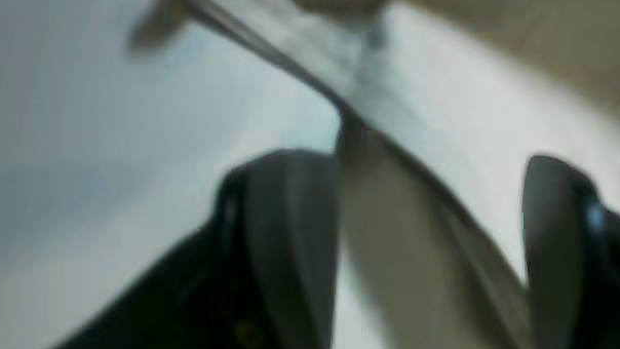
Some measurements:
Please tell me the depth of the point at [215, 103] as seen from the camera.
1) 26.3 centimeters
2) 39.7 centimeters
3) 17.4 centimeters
3
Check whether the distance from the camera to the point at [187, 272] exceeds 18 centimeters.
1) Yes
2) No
2
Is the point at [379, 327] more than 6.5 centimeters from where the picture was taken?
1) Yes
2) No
1
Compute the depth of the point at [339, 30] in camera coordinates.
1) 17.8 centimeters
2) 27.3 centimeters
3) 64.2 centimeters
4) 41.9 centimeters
1
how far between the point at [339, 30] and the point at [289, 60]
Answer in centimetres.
1.8 centimeters.
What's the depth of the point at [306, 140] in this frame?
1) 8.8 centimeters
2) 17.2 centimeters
2
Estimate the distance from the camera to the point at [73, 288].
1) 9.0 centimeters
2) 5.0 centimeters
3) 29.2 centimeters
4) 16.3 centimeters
4
